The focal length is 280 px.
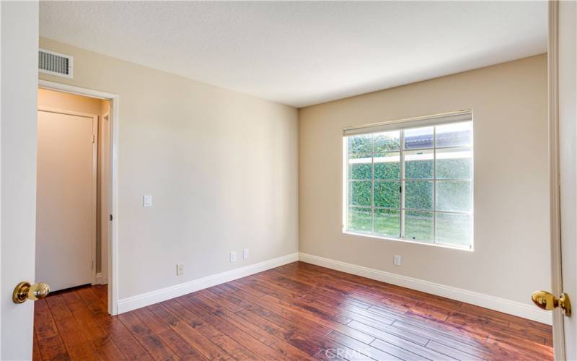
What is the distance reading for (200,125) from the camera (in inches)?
135

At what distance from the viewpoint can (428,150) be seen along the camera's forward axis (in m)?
3.37

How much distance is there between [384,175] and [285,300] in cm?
203

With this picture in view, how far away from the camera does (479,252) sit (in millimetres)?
2953

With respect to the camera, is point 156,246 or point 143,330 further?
point 156,246

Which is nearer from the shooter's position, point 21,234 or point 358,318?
point 21,234

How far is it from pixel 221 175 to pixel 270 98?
1392 mm

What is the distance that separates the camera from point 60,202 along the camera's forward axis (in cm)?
339

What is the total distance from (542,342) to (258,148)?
11.7 ft

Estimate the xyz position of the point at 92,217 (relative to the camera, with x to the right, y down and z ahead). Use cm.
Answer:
(-252, 48, 362)

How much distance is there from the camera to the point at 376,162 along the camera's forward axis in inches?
152

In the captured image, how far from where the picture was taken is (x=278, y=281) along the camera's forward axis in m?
3.70

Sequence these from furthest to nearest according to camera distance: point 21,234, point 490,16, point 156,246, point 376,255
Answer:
point 376,255 → point 156,246 → point 490,16 → point 21,234

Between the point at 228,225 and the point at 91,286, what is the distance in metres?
1.85

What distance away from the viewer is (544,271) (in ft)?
8.55

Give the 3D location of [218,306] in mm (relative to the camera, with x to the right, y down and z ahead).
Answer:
(-736, 1317, 2943)

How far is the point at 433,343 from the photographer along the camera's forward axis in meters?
2.27

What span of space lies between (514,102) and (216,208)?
11.3 feet

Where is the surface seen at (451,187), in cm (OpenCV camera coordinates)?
(185, 8, 321)

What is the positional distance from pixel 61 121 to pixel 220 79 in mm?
1988

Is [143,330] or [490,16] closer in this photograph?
[490,16]

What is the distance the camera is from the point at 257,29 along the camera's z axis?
2.24 metres

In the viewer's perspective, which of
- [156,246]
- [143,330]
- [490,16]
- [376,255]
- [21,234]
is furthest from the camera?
[376,255]
